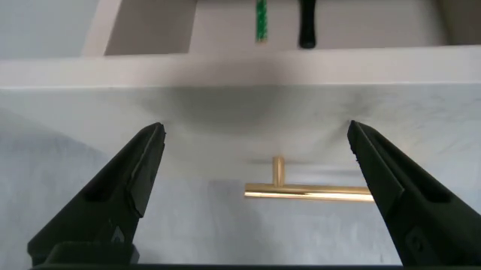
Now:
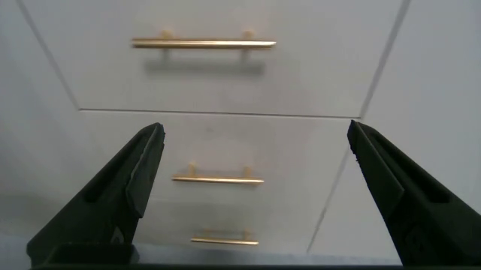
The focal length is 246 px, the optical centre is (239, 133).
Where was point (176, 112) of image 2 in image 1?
out of view
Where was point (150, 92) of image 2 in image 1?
out of view
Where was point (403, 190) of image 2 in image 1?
on the gripper
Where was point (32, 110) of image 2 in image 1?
out of view
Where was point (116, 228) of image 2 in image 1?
on the gripper
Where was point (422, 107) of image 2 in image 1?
out of view
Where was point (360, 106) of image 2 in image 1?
out of view
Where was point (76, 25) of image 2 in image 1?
out of view
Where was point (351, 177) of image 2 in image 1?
out of view
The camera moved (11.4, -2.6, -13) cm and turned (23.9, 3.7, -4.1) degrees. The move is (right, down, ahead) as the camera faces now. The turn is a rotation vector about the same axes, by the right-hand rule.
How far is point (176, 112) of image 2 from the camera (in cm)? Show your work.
Same point in image 1: out of view, so can't triangulate
Depth ≈ 38.0 cm
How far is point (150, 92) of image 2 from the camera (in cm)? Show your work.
Same point in image 1: out of view, so can't triangulate
Depth ≈ 35.5 cm
